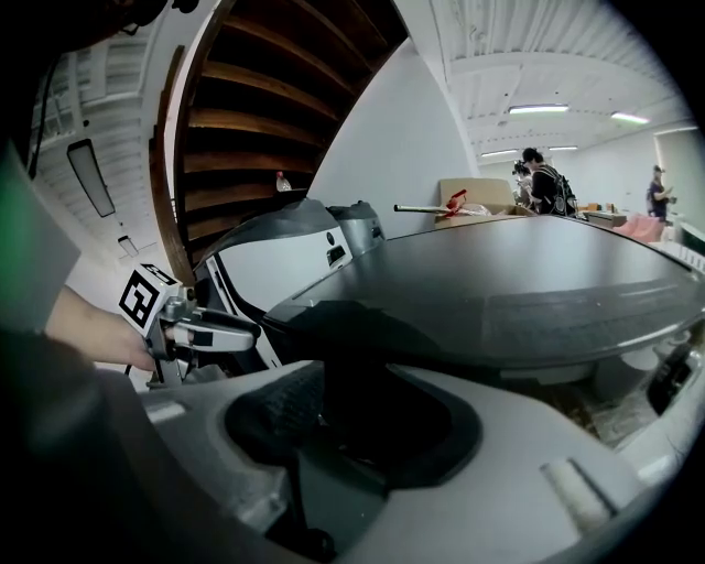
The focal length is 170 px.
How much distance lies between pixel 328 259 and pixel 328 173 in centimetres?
142.3

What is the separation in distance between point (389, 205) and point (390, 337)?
1575 millimetres

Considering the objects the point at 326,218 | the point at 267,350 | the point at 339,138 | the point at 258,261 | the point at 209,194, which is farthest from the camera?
the point at 339,138

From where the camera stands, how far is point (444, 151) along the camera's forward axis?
1.060m

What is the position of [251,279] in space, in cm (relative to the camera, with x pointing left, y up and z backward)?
(30.9, 0.4, -46.5)

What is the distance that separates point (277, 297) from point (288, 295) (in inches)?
1.46

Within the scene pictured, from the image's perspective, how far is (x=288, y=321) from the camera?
16.6 centimetres

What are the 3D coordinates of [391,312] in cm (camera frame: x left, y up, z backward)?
(-3.3, -2.6, -13.4)

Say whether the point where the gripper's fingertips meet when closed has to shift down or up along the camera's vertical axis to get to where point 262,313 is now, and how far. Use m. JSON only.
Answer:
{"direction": "down", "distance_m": 0.054}

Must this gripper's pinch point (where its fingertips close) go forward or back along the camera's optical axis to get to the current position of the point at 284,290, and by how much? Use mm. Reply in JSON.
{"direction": "forward", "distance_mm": 364}

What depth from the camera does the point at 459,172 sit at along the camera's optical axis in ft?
3.570

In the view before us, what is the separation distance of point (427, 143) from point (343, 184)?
0.876 meters

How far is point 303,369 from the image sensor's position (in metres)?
0.091

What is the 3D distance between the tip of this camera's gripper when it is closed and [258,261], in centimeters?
44.2

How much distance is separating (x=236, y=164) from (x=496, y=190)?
194.4 cm

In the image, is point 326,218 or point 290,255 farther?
point 326,218

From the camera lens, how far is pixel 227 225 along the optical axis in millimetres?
1274

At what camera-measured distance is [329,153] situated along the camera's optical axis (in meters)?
1.439

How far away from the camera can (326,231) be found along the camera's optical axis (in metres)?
0.617

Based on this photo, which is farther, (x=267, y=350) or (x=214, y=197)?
(x=214, y=197)

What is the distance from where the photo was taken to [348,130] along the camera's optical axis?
49.62 inches

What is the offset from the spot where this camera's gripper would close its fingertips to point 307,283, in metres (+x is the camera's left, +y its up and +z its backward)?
(0.129, 0.044, -0.392)

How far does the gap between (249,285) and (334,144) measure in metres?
1.649

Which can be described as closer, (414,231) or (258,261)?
(258,261)

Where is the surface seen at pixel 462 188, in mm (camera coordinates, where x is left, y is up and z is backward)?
(-866, 723, -1068)

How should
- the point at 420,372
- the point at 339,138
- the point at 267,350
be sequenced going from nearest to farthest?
the point at 420,372 < the point at 267,350 < the point at 339,138

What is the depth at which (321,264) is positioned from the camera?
0.548 m
